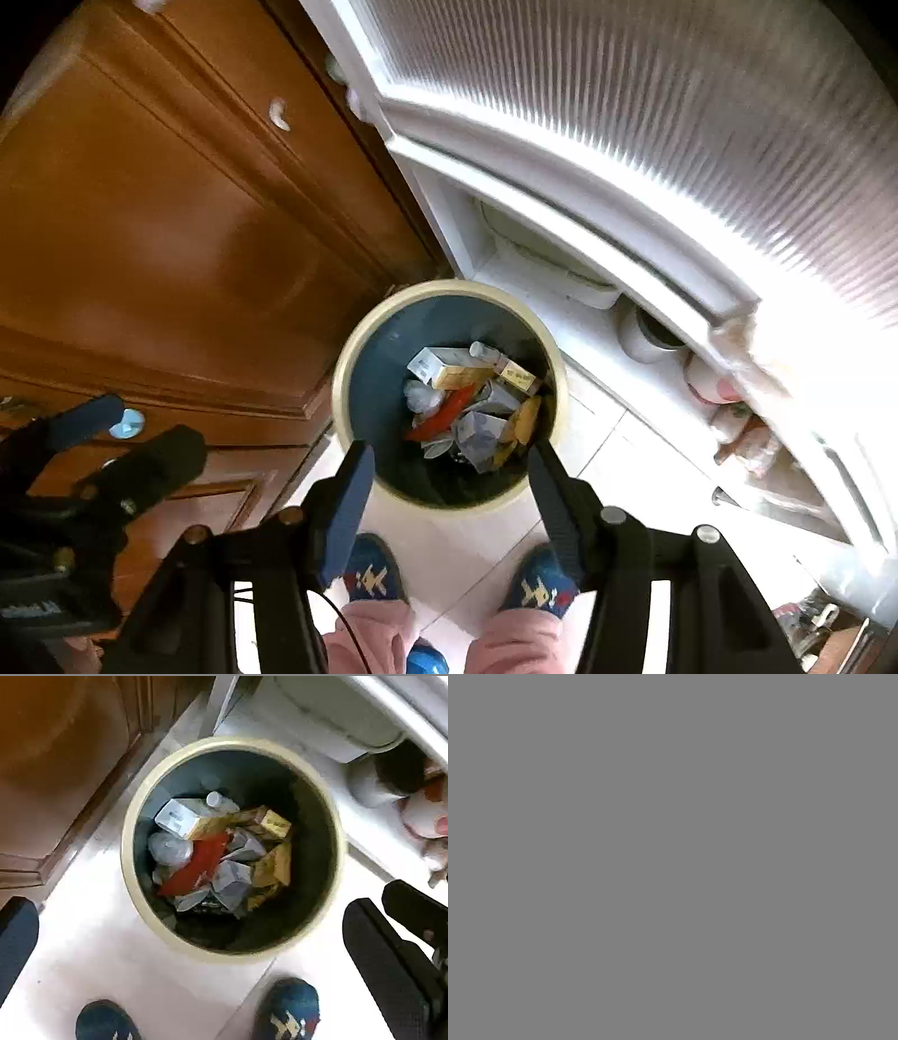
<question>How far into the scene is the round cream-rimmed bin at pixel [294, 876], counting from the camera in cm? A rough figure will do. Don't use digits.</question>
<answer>Forty-eight centimetres</answer>
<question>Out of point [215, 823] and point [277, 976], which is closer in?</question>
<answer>Point [215, 823]</answer>
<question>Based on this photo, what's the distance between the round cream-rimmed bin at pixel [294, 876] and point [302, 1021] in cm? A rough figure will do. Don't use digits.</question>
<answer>Twenty-five centimetres</answer>
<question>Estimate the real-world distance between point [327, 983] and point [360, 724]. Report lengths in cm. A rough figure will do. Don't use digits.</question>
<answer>Forty-two centimetres</answer>
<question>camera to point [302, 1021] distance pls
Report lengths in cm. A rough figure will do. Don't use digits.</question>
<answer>Fifty-three centimetres</answer>
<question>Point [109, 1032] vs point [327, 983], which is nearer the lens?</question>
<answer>Point [109, 1032]</answer>
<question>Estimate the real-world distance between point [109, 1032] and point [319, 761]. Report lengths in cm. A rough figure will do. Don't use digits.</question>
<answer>Forty-nine centimetres</answer>
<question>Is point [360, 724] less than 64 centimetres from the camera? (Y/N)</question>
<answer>Y</answer>
